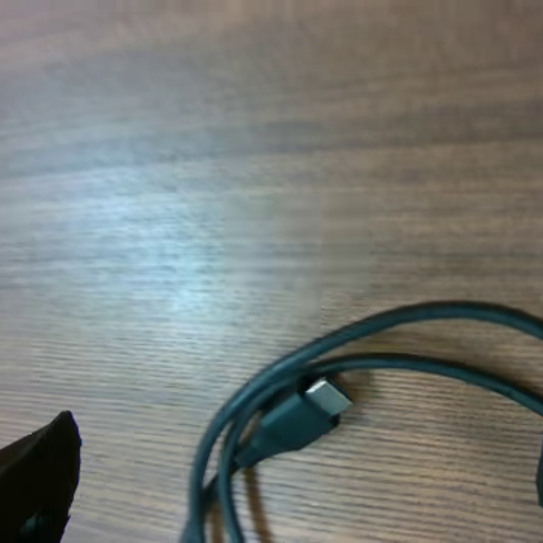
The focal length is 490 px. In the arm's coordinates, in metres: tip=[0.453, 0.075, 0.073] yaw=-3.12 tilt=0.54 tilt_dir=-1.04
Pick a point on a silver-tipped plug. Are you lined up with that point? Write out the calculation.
Silver-tipped plug: pixel (326, 397)
Spot straight below the gripper: (382, 377)
Error right in the image ~ -0.018 m
Error up in the image ~ -0.006 m
Image right, in the arm's axes = (cos(yaw), sin(yaw)) = (cos(-3.12), sin(-3.12)) = (-1.000, -0.022)
Image up, in the arm's axes = (-sin(yaw), cos(yaw)) = (0.022, -1.000)
Move = error right * image right + error up * image up = -0.018 * (-1.000, -0.022) + (-0.006) * (0.022, -1.000) = (0.018, 0.006) m
New position = tip + move = (0.453, 0.075) + (0.018, 0.006) = (0.471, 0.081) m
Distance to move = sqrt(0.018**2 + 0.006**2) = 0.019 m
Lined up (within 0.02 m)? 0.019 < 0.02, so yes
